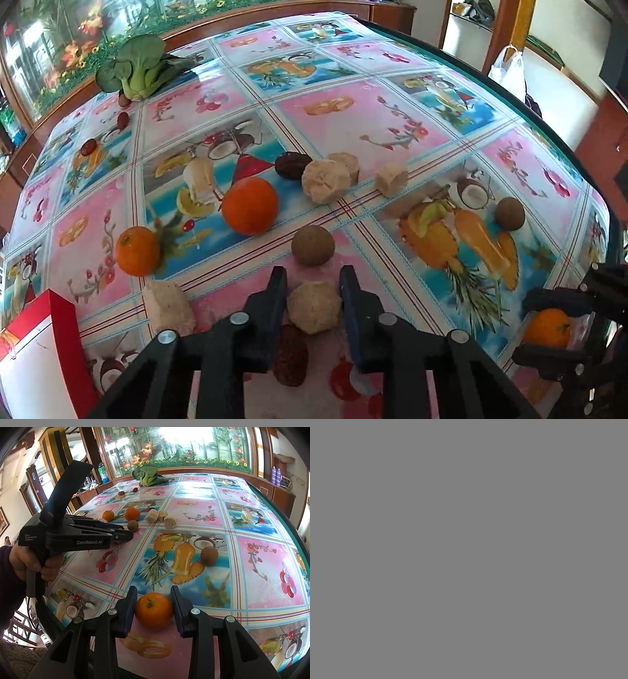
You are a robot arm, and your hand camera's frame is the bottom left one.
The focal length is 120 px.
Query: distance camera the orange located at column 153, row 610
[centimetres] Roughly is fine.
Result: 9cm.
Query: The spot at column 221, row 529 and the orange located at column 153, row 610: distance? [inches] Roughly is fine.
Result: 7in.
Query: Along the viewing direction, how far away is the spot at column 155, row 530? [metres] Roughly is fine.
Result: 0.21m.
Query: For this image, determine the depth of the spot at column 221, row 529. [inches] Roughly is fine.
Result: 7in.
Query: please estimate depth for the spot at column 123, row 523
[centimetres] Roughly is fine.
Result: 26cm.
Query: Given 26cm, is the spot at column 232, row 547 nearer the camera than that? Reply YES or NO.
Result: YES.
